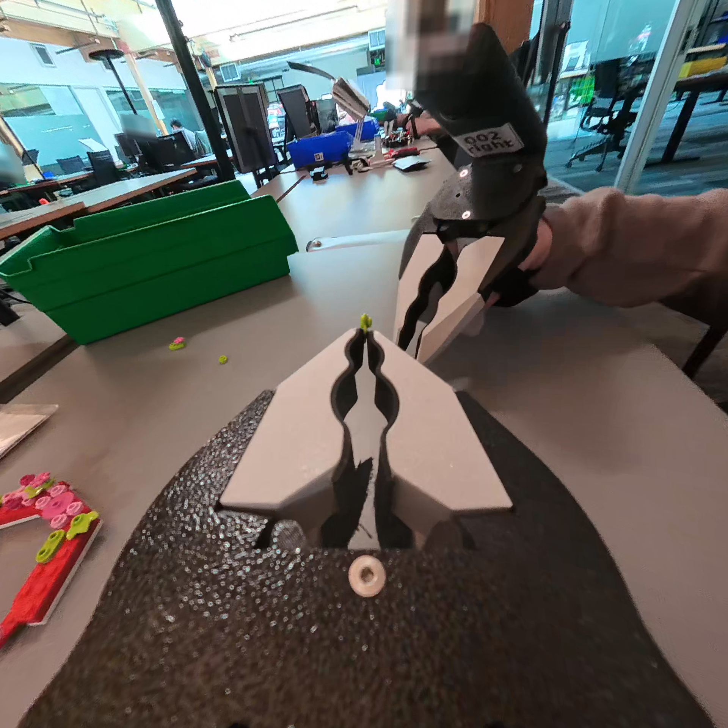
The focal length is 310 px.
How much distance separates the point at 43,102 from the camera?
15.008 ft

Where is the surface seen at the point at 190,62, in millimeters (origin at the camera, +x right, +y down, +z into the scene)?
(-592, -1028, 1041)

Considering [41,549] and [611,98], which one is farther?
[611,98]

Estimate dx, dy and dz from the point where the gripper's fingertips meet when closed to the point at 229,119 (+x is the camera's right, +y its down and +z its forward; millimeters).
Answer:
(-593, -1062, 1192)

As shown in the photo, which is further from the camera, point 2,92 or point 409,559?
point 2,92

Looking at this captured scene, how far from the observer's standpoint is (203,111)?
3.682ft

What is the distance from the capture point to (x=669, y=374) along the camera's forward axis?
20.5 cm

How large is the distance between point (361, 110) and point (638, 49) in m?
3.708

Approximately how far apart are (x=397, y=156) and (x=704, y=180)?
320.7 centimetres

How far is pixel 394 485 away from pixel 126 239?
38.8 cm

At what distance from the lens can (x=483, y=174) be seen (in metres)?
0.218

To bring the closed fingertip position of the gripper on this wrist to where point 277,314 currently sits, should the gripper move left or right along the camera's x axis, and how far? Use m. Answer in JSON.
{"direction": "left", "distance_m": 0.100}

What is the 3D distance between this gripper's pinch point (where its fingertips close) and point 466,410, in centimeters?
7.5

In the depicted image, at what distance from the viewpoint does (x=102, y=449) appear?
231 mm

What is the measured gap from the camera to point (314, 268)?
17.22 inches

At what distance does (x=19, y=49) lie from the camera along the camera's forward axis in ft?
14.256

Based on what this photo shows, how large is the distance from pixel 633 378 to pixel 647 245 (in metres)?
0.095

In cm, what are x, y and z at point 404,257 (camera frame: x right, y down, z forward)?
(3.2, -8.4, 24.1)

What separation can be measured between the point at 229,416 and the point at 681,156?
199.00 inches

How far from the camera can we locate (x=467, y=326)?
23.1cm

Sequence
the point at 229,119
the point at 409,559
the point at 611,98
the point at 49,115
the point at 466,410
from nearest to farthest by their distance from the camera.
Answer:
the point at 409,559 → the point at 466,410 → the point at 229,119 → the point at 611,98 → the point at 49,115

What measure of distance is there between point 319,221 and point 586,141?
4.996 metres

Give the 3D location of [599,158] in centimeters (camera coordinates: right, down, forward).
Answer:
(278.5, -243.0, 361.5)

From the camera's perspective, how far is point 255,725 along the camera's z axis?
3.7cm

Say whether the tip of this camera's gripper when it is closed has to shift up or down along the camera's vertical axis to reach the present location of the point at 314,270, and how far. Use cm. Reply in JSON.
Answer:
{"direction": "up", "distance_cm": 11.6}

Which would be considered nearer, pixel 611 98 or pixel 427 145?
pixel 427 145

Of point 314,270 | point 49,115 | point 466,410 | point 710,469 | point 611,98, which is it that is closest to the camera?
point 466,410
